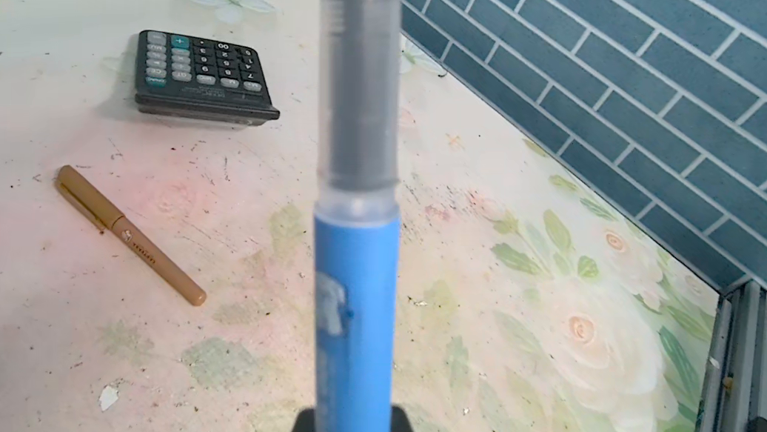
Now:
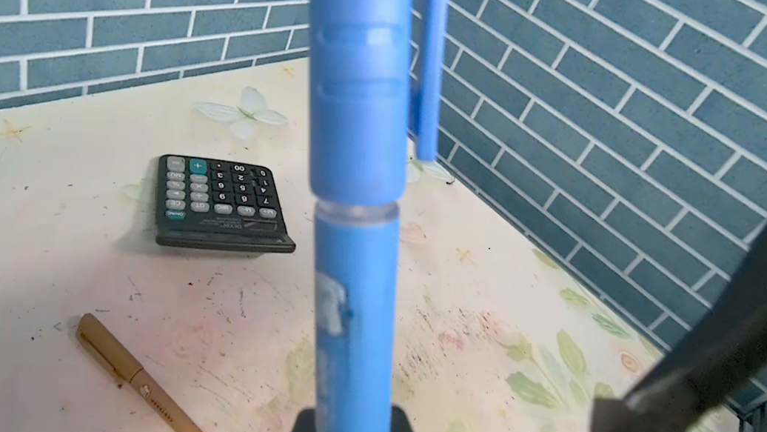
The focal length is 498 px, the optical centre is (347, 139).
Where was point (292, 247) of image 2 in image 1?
[276, 114]
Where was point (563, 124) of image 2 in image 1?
[559, 12]
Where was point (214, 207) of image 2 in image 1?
[196, 77]
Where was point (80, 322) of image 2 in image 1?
[59, 174]
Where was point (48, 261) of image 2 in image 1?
[26, 119]
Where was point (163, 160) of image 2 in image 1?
[143, 35]
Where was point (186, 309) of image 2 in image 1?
[170, 169]
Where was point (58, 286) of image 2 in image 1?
[37, 142]
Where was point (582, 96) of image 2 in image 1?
out of view
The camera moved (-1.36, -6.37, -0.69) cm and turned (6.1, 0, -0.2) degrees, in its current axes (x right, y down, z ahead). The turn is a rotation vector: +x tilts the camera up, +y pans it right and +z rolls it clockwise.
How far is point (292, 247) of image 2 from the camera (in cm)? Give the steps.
In image 1: (276, 114)
Lens distortion: small, but non-square pixels can throw off triangulation
Estimated depth ≈ 46.8 cm
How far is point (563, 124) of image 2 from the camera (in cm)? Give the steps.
In image 1: (559, 12)
Lens distortion: small, but non-square pixels can throw off triangulation
Estimated depth ≈ 66.8 cm
